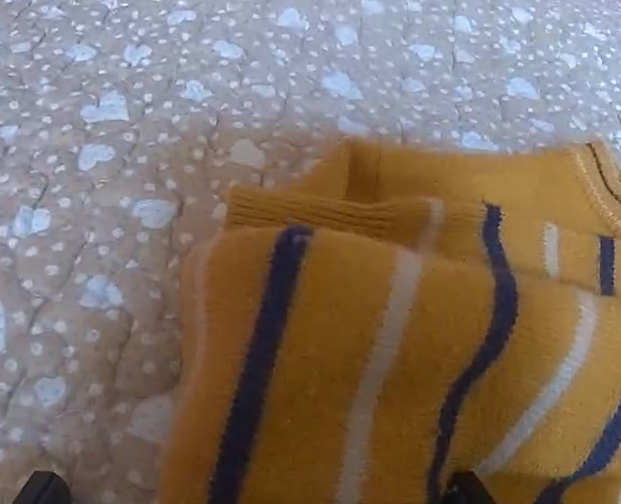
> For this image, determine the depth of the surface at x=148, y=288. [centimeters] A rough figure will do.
14 centimeters.
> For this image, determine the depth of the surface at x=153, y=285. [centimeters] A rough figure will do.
15 centimeters.
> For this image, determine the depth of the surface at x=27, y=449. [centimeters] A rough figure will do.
11 centimeters.
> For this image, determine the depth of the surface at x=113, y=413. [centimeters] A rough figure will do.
12 centimeters.
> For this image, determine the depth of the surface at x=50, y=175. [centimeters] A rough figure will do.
16 centimeters.
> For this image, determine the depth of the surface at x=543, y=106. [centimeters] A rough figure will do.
23 centimeters.
